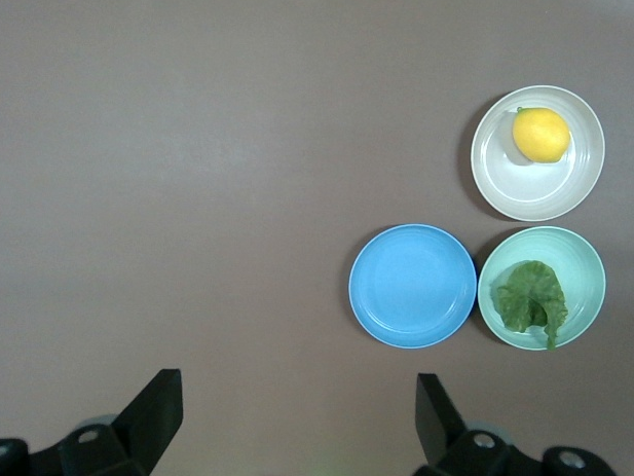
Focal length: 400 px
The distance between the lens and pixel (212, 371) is 667 millimeters.
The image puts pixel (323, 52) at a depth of 596 millimeters.
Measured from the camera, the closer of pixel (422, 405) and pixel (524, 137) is pixel (422, 405).
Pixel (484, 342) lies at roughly 643 millimeters from the camera.
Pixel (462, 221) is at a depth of 620 millimeters.
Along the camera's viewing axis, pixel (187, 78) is 607 millimeters out.
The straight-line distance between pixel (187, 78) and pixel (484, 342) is 627 millimeters.
